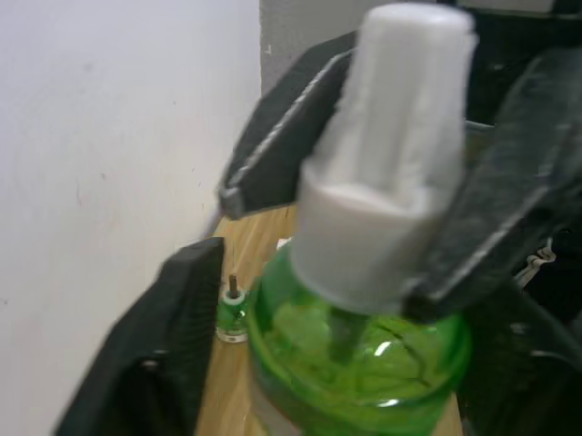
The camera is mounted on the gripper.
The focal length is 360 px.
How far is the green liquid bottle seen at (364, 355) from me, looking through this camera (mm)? About 74 millimeters.
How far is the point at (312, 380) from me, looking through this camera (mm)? About 74 millimeters.
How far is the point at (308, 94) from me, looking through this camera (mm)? About 65 millimeters.
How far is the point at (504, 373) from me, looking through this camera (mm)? About 65 millimeters.
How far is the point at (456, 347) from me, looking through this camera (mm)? About 72 millimeters.
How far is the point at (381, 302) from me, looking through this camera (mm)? About 68 millimeters.
